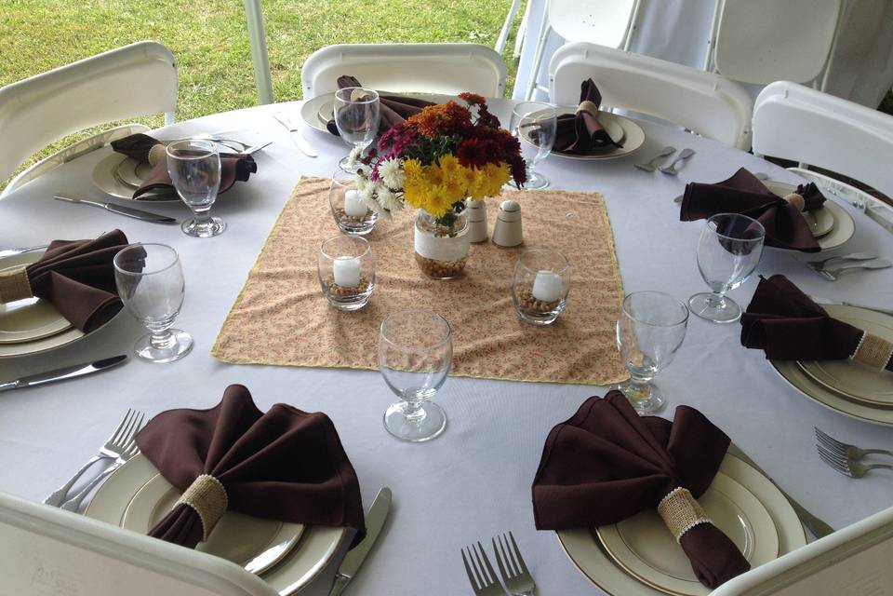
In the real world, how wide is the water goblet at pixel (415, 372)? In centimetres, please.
7.9 centimetres.
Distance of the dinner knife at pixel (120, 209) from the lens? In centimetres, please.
171.0 centimetres.
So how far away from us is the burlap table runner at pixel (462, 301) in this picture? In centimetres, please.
157.4 centimetres.
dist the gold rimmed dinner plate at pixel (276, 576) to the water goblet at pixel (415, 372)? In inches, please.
11.0 inches.
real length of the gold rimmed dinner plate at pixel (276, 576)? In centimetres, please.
25.3 centimetres.
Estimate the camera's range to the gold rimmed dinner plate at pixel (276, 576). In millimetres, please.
1128 millimetres.
